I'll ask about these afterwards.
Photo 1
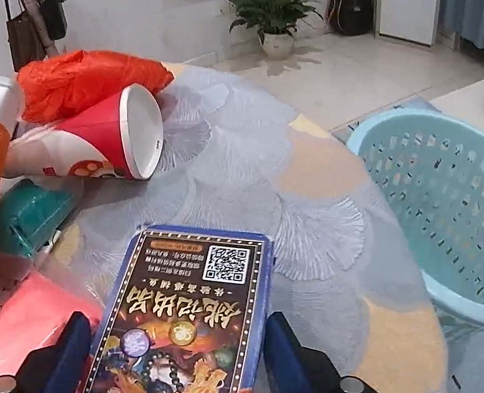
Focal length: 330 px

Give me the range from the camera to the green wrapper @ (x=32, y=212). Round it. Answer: 14 cm
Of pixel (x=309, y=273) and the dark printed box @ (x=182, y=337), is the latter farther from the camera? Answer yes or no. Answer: no
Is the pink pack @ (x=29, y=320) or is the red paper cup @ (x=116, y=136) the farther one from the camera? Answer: the red paper cup
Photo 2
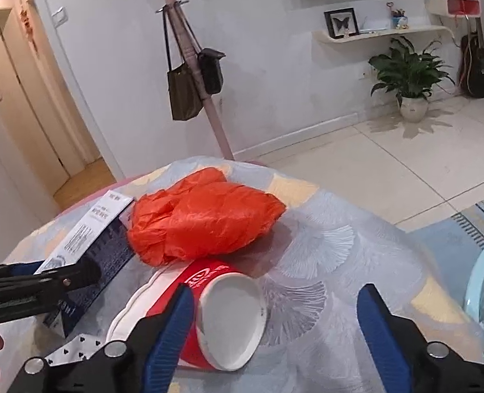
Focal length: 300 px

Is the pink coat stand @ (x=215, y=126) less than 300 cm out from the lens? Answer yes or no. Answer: yes
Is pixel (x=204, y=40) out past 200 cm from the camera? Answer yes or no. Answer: no
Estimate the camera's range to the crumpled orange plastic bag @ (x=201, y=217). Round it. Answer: 16 cm
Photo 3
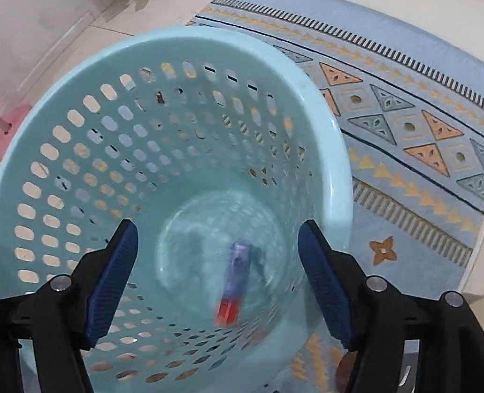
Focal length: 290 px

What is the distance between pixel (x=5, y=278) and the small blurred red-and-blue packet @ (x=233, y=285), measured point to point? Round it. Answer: 23 cm
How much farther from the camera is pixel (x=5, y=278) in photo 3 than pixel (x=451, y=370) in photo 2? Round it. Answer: 11 cm
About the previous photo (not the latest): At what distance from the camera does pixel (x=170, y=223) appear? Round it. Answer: 16 cm
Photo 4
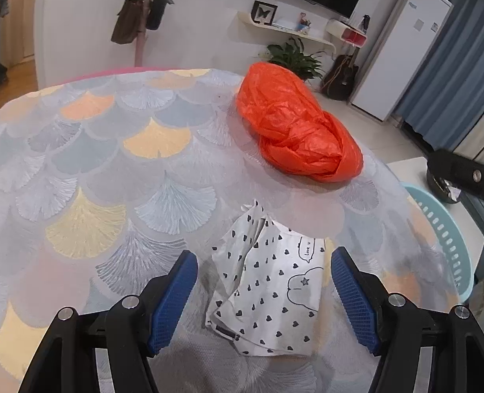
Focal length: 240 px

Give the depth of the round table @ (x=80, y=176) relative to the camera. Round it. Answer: 15 cm
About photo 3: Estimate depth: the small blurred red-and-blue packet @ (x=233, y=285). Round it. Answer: 31 cm
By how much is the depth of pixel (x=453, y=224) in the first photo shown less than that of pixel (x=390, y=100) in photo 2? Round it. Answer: 135 cm
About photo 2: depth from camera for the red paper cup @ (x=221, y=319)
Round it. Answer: 13 cm
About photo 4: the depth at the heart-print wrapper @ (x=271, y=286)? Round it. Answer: 13 cm
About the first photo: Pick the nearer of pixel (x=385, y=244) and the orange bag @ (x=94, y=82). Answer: pixel (x=385, y=244)
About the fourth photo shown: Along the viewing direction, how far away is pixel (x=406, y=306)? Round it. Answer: 6 cm
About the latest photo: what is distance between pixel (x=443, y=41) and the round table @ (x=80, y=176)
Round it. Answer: 312 cm
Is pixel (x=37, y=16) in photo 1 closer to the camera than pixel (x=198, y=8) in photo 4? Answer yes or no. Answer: yes
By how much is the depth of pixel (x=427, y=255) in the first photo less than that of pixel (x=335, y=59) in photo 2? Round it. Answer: 113 cm
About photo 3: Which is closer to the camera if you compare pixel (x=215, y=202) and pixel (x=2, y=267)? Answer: pixel (x=2, y=267)
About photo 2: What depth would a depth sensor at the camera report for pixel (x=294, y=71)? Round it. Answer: 161 cm
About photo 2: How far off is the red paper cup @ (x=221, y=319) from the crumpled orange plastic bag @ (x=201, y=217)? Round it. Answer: 5 cm
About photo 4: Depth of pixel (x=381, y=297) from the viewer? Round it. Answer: 7 cm
